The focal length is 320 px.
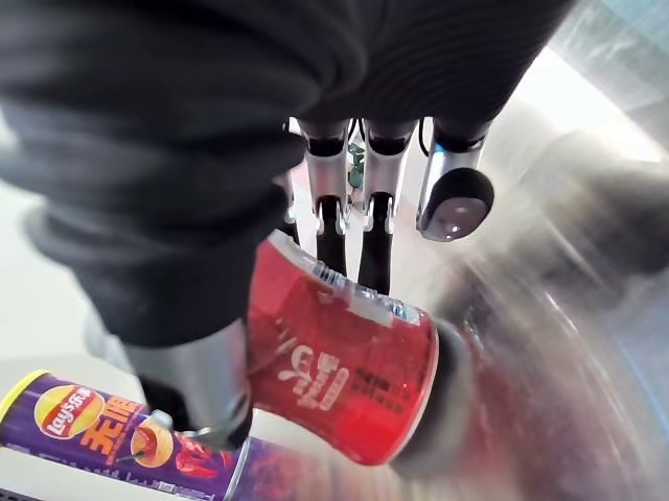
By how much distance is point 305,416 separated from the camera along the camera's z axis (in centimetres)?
9.7

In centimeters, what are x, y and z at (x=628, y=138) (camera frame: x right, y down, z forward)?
(15.9, -6.6, 16.4)

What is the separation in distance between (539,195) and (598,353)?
84 mm

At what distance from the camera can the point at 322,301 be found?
0.329 feet

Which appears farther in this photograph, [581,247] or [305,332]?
[581,247]

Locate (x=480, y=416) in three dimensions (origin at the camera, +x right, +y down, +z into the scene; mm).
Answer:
(89, 88, 182)

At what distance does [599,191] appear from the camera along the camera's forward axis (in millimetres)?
168

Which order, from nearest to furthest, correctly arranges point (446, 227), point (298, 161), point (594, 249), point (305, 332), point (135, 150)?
point (135, 150)
point (298, 161)
point (305, 332)
point (446, 227)
point (594, 249)

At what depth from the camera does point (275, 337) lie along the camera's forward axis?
0.309ft

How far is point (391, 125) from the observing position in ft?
0.374

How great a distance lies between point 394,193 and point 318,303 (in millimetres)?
80

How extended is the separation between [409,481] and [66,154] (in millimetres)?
235

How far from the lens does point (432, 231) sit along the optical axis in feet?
0.444

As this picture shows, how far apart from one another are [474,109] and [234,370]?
91mm

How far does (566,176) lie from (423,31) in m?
0.132

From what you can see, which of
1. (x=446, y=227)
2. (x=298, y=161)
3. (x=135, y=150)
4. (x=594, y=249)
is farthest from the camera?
(x=594, y=249)

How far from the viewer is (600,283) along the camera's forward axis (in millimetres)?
161

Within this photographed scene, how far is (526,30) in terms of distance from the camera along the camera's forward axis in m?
0.060

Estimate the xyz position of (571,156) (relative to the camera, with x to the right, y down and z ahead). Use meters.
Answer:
(0.137, -0.060, 0.176)

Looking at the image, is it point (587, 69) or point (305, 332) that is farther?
point (587, 69)

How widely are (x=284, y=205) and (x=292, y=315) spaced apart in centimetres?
4.0

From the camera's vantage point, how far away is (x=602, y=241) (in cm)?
16.2
